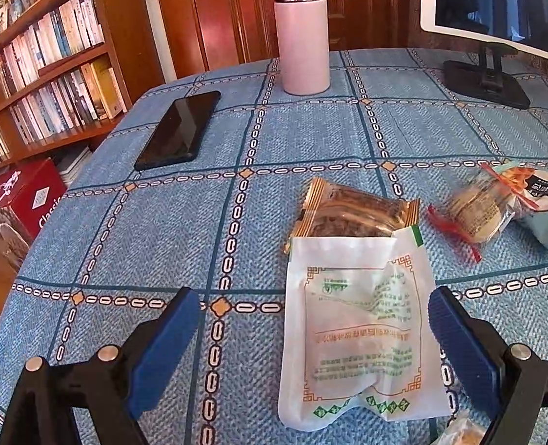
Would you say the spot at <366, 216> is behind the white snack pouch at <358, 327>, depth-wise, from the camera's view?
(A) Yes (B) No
(A) Yes
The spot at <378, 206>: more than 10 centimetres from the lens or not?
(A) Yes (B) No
(A) Yes
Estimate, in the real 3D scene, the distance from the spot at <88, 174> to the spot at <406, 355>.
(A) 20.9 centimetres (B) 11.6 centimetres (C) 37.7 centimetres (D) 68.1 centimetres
(C) 37.7 centimetres
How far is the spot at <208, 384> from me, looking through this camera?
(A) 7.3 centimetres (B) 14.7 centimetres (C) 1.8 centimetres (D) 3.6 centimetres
(B) 14.7 centimetres
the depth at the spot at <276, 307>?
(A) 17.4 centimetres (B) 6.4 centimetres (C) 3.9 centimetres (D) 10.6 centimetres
(A) 17.4 centimetres
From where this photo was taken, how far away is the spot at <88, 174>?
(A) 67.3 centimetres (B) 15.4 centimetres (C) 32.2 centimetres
(C) 32.2 centimetres
